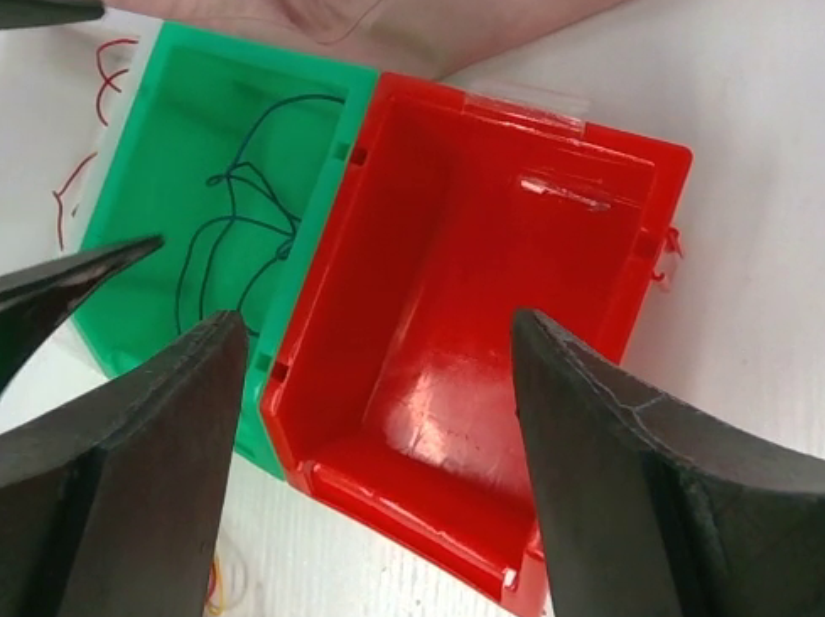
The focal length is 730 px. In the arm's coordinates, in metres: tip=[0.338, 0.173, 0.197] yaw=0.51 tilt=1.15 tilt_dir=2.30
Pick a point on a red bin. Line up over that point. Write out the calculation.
Red bin: at (506, 203)
Going straight down, the gripper lands at: (564, 360)
Offset right in the image: about -0.021 m
Offset up in the image: about 0.070 m
Image right, in the arm's axes = (cos(yaw), sin(yaw)) = (cos(0.51), sin(0.51)) = (0.873, 0.488)
Image up, in the arm's axes = (-sin(yaw), cos(yaw)) = (-0.488, 0.873)
Move = offset right * image right + offset up * image up = -0.021 * (0.873, 0.488) + 0.070 * (-0.488, 0.873) = (-0.052, 0.051) m
New position = tip + move = (0.338, 0.173) + (-0.052, 0.051) = (0.286, 0.224) m
Length of the move = sqrt((-0.052)^2 + 0.051^2) = 0.073 m
Lined up already (within 0.02 m)? 0.073 >= 0.02, so no
